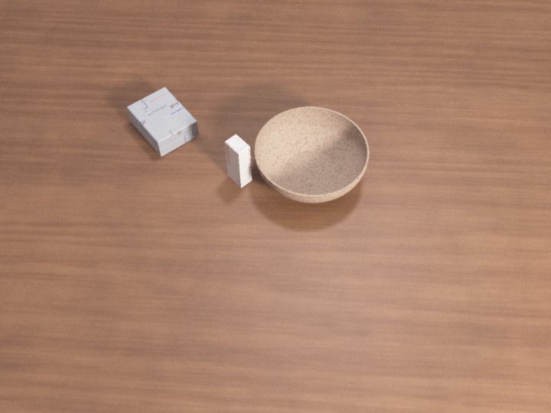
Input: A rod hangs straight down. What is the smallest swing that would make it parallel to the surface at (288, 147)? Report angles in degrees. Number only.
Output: 61
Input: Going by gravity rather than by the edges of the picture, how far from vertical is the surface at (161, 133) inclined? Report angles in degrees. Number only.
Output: 90
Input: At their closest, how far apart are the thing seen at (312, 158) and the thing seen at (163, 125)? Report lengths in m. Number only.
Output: 0.072
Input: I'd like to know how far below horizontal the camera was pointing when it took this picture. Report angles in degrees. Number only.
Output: 57
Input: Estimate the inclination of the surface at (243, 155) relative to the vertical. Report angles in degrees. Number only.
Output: 1
